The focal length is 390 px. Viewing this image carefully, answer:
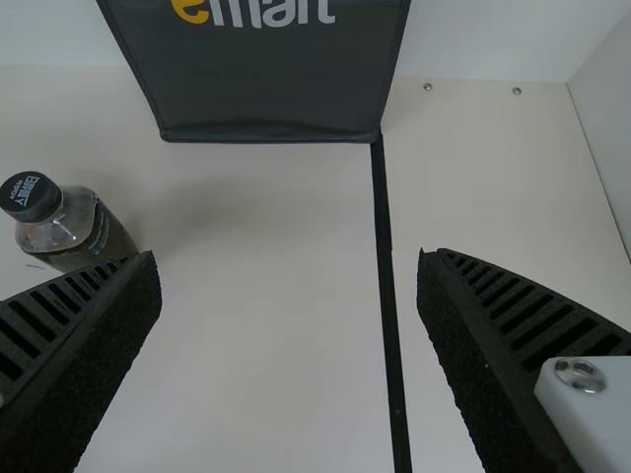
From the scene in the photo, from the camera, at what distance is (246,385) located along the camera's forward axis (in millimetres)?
398

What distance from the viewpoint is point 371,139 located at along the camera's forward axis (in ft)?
1.742

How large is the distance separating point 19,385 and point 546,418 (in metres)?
0.087

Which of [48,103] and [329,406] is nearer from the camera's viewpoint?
[329,406]

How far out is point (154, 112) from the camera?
48.8cm

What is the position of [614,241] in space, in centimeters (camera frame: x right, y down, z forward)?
(38.2, 0.7, 49.0)

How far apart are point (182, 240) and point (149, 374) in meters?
0.153

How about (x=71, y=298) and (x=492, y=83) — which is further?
(x=492, y=83)

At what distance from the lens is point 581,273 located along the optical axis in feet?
1.542

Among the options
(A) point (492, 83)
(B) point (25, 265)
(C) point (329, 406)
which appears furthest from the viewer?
(A) point (492, 83)

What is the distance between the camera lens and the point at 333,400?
396mm

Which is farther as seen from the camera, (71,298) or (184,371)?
(184,371)

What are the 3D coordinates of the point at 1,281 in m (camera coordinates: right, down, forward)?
(-0.357, 0.051, 0.434)

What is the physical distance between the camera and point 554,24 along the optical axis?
20.21 inches

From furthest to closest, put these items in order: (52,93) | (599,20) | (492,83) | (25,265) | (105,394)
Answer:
(492,83)
(52,93)
(599,20)
(25,265)
(105,394)

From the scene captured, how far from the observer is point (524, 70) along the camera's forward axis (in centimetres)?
58.4

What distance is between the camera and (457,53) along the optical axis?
0.557 metres

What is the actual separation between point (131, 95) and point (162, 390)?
0.411 meters

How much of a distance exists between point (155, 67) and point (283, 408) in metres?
0.386

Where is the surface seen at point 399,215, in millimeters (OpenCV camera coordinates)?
(106, -27, 491)

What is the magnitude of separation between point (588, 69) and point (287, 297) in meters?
0.544

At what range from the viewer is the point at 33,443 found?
62mm
